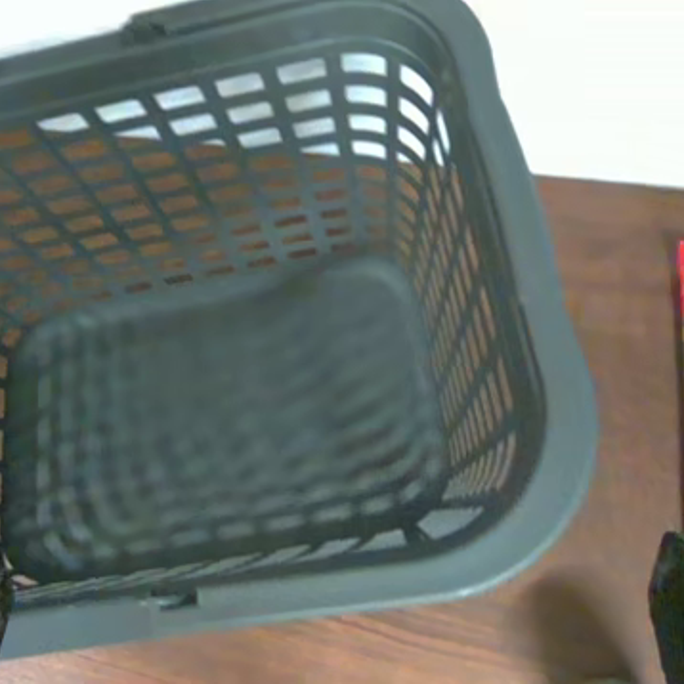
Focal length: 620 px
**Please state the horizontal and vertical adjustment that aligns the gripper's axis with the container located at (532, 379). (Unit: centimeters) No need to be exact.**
You'd move 8cm to the right and 4cm down.

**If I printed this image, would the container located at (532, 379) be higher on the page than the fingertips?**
Yes.

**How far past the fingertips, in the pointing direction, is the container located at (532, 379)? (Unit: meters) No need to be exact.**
Approx. 0.14m.

